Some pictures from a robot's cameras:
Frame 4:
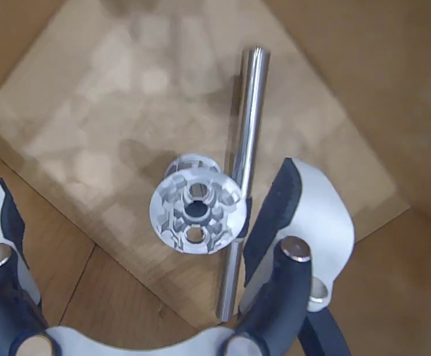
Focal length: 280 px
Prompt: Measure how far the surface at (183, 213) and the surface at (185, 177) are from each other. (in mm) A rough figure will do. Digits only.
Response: 24

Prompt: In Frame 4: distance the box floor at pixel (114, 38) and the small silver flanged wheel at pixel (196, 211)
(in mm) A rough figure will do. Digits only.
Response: 135

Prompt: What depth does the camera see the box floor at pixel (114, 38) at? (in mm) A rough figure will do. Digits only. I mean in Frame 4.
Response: 184

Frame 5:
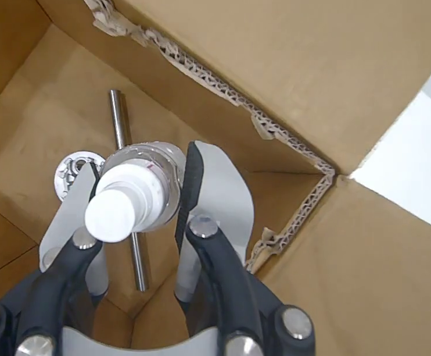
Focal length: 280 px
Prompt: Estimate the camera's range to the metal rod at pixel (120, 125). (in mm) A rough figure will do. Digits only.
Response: 303

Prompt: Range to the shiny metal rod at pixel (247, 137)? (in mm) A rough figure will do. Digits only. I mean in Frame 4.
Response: 217

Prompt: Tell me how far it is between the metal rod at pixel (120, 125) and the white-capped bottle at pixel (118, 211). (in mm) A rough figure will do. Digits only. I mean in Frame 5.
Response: 251

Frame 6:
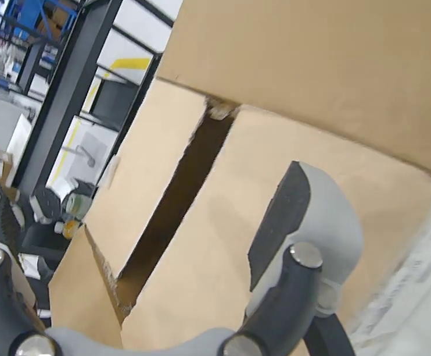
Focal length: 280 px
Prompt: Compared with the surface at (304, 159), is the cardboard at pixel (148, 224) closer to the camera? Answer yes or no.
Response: no

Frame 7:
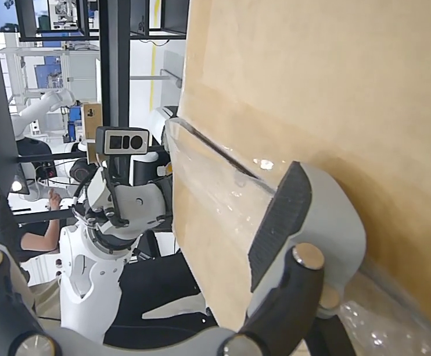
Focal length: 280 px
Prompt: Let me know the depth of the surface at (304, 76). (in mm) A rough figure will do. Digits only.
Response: 107

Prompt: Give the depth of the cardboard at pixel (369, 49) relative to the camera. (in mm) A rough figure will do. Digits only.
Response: 88

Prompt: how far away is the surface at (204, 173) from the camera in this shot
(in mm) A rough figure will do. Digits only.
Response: 183

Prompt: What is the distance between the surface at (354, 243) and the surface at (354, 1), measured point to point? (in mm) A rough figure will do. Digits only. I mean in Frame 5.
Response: 142

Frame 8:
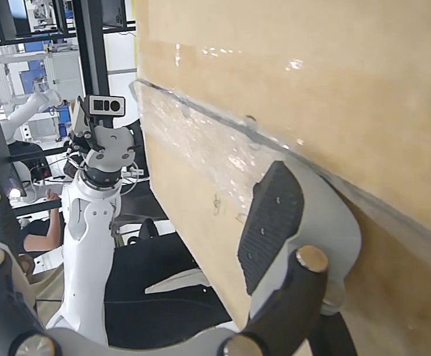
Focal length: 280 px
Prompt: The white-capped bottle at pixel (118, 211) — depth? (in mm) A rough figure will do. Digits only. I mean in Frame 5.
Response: 75

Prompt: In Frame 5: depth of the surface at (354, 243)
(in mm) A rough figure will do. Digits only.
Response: 184

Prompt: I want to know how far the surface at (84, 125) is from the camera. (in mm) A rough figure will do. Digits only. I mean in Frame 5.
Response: 303

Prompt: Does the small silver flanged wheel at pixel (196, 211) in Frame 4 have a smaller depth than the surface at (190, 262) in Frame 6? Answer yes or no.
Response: yes

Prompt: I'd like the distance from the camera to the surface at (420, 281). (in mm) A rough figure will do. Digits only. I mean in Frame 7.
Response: 90

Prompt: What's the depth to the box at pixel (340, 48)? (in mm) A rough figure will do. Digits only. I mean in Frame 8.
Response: 91

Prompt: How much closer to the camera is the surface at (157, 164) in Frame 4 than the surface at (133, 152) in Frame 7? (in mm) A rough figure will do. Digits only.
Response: 123

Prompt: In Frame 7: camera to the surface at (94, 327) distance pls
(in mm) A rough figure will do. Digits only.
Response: 428

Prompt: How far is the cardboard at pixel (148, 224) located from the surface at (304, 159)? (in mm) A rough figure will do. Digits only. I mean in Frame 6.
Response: 174

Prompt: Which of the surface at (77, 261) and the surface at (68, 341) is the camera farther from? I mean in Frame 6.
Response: surface at (77, 261)

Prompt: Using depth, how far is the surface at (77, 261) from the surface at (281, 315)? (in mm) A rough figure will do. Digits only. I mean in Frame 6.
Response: 351

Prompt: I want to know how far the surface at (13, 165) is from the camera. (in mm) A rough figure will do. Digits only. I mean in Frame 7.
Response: 744

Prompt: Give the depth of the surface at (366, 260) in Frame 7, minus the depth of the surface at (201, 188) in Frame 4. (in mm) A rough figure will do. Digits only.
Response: -83

